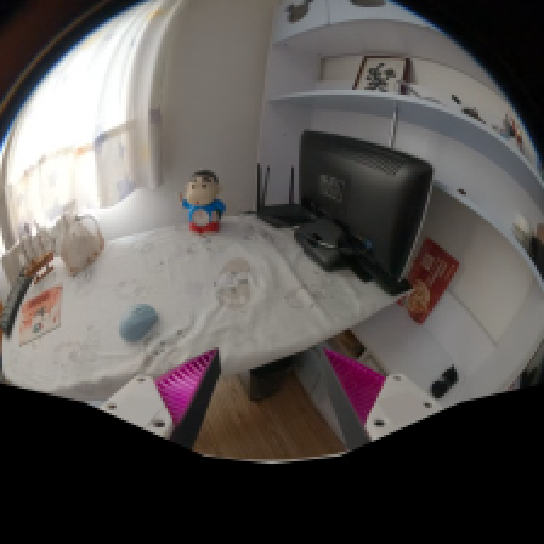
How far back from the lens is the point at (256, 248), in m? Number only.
0.669
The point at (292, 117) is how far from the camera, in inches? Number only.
32.8
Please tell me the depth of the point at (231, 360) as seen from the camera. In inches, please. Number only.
14.5
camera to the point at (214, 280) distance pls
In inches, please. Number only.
21.0
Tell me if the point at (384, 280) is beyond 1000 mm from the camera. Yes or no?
no
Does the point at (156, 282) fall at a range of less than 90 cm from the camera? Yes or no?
yes
